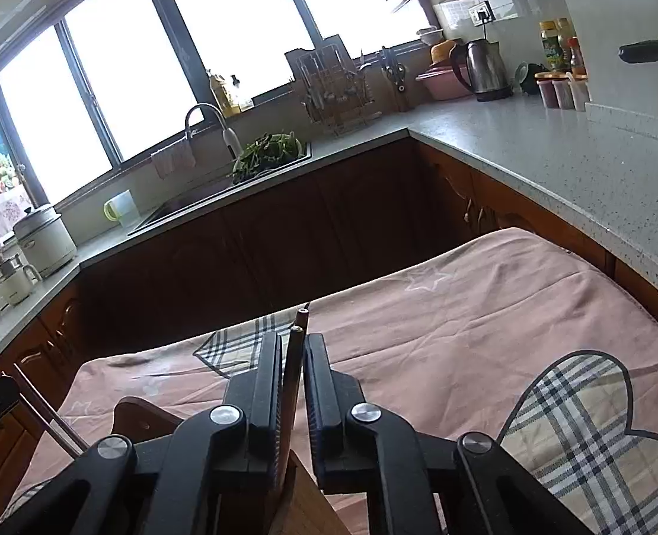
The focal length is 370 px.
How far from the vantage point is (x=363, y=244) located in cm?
133.3

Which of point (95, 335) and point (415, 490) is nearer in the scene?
point (415, 490)

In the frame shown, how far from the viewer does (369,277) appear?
139.5 cm

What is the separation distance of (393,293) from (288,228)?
0.860 m

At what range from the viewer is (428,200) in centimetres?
123.3

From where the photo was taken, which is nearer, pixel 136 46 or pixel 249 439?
pixel 249 439

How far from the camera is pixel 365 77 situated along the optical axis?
1.429m

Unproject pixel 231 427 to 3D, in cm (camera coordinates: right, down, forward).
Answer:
(-2.1, 3.6, 7.3)

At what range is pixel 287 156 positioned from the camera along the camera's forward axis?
1.374 meters

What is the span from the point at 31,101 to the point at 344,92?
2010 millimetres

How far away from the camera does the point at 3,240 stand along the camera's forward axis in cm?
142.4

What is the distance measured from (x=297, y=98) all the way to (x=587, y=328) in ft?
5.276

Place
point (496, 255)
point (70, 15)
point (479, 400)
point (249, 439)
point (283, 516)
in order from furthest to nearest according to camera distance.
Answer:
point (70, 15), point (496, 255), point (479, 400), point (283, 516), point (249, 439)

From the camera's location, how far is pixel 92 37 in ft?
4.899

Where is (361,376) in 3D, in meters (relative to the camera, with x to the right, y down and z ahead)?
(0.036, 0.115, 0.376)

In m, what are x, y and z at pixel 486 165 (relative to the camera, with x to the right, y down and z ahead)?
(0.307, -0.189, 0.637)

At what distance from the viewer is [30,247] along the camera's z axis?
1259mm

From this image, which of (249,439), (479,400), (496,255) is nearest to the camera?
(249,439)

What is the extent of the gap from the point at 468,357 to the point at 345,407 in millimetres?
293

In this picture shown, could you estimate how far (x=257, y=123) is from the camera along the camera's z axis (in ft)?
5.328

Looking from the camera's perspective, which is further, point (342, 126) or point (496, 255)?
point (342, 126)

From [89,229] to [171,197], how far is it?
61.7 cm

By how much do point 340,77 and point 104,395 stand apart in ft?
4.730
